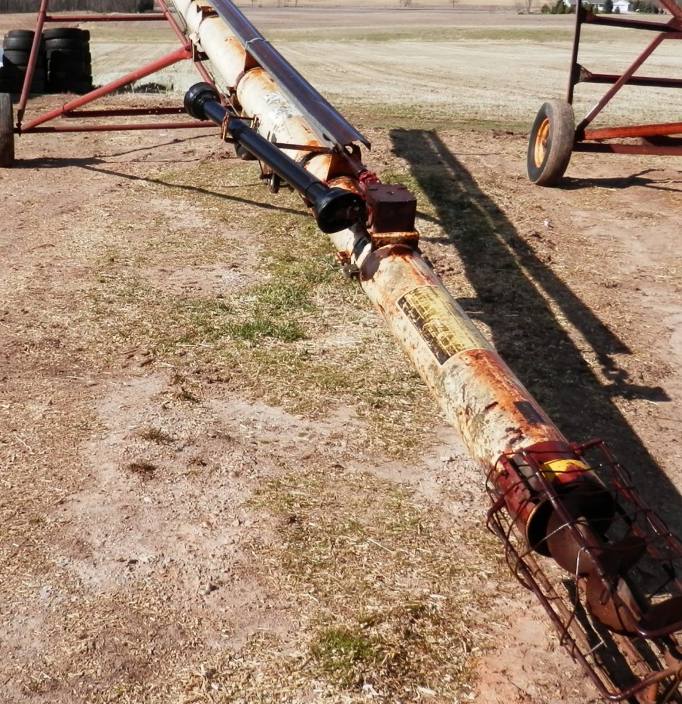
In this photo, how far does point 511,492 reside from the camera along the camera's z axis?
3.43m

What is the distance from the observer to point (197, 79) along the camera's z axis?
19538mm

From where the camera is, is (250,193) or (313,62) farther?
(313,62)

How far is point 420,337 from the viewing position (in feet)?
14.3

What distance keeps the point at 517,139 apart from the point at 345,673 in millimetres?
10713

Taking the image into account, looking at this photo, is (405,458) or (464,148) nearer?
(405,458)

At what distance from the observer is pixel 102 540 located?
4.26 m

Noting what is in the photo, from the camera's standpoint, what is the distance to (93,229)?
344 inches

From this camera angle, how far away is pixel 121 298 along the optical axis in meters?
7.06

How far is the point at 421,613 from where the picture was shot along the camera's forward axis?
381 cm

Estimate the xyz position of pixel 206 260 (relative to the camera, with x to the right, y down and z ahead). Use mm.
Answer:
(-1065, -729, 7927)

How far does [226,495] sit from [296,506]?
0.33m

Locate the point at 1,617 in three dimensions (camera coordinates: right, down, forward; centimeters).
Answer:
(-123, 96, 378)

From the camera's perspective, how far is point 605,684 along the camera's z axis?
314 cm

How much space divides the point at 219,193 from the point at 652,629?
7.79 meters

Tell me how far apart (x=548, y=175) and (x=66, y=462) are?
682 cm

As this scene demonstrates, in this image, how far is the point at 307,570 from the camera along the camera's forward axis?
4.06 metres

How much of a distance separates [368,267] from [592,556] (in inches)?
85.7

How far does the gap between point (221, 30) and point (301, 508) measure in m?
5.73

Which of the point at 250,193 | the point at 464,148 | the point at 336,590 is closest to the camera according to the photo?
the point at 336,590

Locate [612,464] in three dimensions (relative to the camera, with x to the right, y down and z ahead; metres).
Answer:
(0.94, 0.39, 3.44)

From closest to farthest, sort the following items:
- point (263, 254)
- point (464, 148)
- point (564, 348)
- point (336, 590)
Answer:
point (336, 590)
point (564, 348)
point (263, 254)
point (464, 148)
